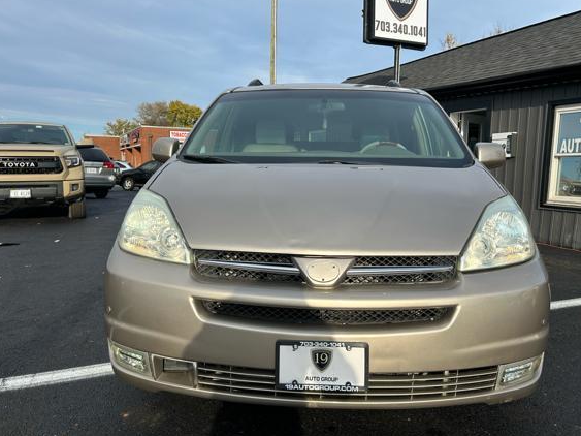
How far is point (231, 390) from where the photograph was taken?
1679mm

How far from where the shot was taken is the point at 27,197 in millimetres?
7799

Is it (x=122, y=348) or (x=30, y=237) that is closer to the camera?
(x=122, y=348)

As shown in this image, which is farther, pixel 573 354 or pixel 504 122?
pixel 504 122

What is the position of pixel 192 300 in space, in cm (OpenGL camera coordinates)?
(-36, -30, -165)

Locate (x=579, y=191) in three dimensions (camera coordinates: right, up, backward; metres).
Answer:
(4.85, 0.44, -7.46)

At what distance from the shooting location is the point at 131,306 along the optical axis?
1.73 metres

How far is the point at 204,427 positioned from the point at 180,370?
1.84 feet

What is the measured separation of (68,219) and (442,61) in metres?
10.2

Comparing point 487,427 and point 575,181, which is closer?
point 487,427

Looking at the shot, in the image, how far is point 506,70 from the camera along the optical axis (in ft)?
27.4

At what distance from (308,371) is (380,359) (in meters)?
0.26

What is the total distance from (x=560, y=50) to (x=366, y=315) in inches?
339

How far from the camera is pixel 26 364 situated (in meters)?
2.76

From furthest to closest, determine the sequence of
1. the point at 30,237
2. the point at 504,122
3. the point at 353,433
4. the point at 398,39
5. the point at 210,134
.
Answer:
the point at 398,39
the point at 504,122
the point at 30,237
the point at 210,134
the point at 353,433

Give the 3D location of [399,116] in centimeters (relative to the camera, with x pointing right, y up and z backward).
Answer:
(70, 66, -285)

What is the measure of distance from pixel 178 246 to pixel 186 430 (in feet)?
3.03

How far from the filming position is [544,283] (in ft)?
5.76

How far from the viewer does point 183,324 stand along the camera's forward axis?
64.9 inches

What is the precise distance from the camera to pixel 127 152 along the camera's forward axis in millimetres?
59698

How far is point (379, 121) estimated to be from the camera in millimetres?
2815

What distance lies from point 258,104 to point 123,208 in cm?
987

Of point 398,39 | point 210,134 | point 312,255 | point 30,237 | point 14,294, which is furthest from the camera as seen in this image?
point 398,39
